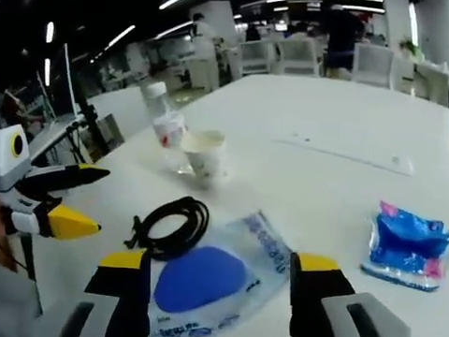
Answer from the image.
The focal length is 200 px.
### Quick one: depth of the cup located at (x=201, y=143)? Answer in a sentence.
The cup located at (x=201, y=143) sits 0.327 meters from the camera.

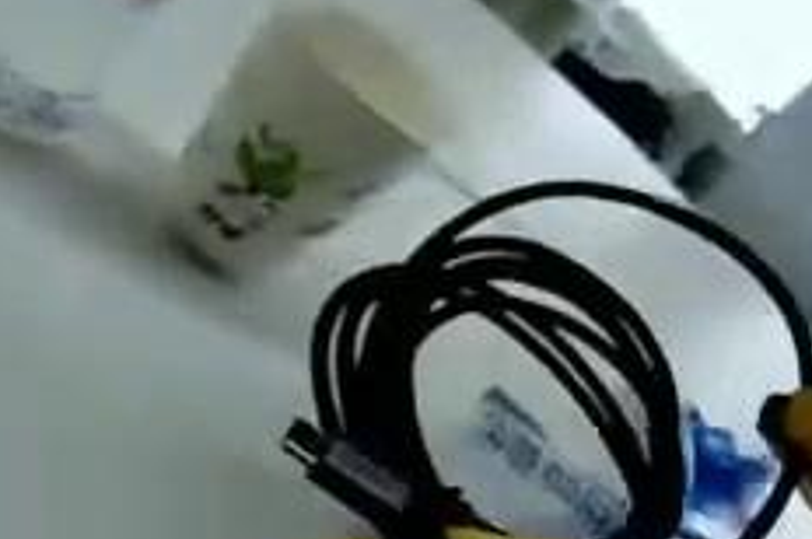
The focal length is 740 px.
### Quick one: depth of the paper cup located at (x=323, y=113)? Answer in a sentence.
The paper cup located at (x=323, y=113) sits 0.205 meters from the camera.

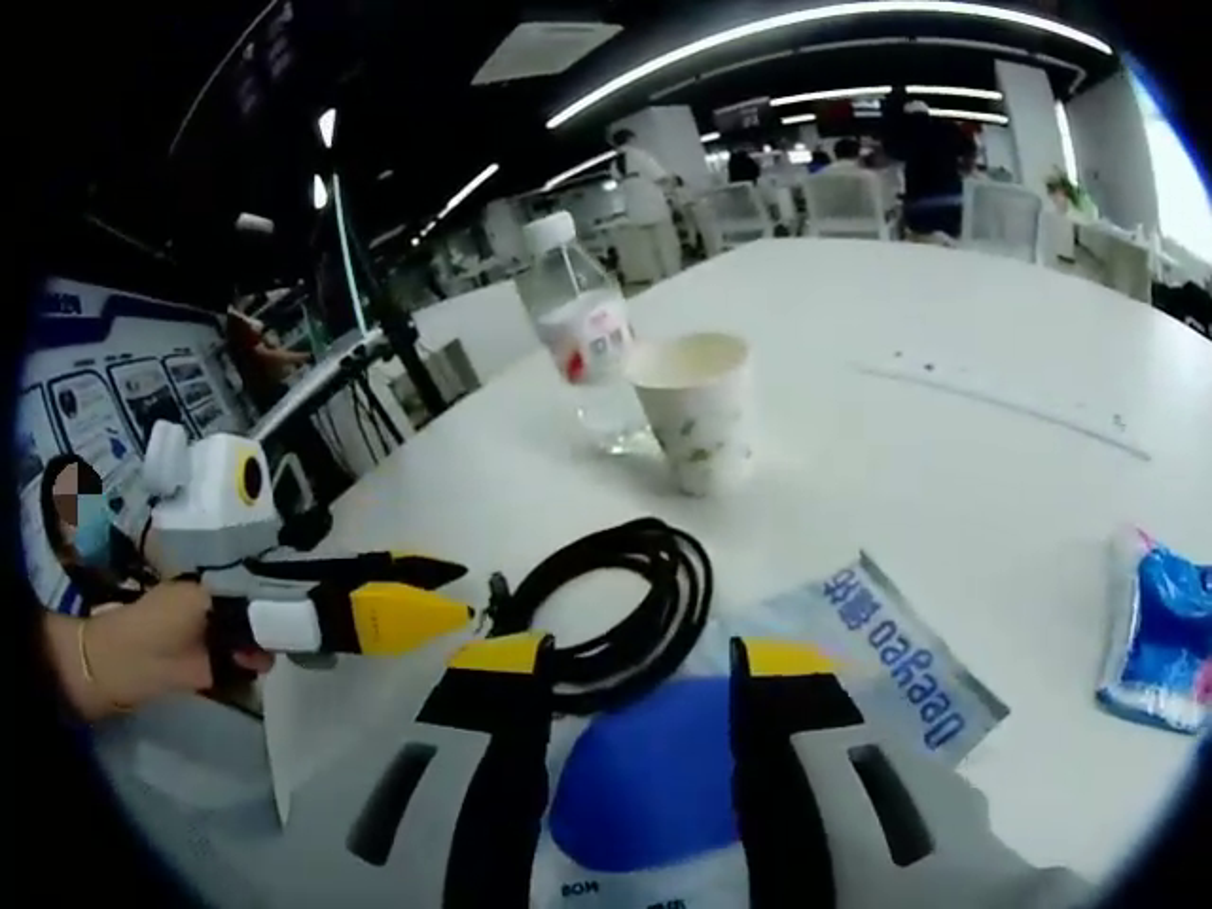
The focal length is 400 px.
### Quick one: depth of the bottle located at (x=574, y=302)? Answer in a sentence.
The bottle located at (x=574, y=302) sits 0.235 meters from the camera.

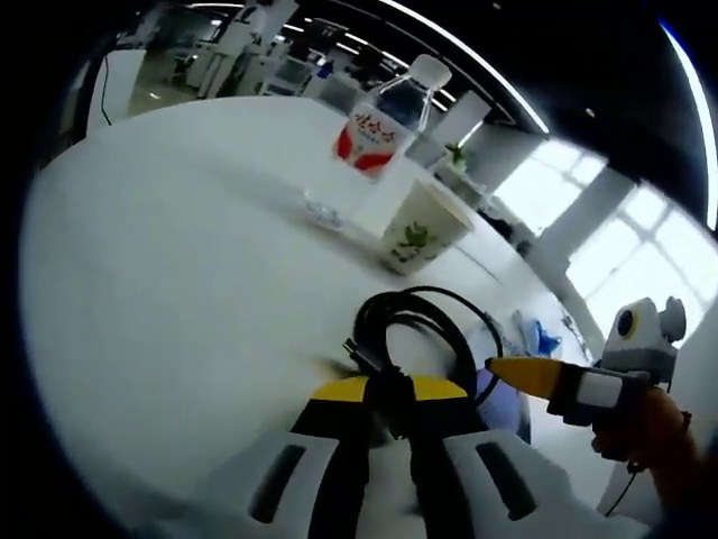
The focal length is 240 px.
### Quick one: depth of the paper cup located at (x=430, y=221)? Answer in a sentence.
The paper cup located at (x=430, y=221) sits 0.195 meters from the camera.

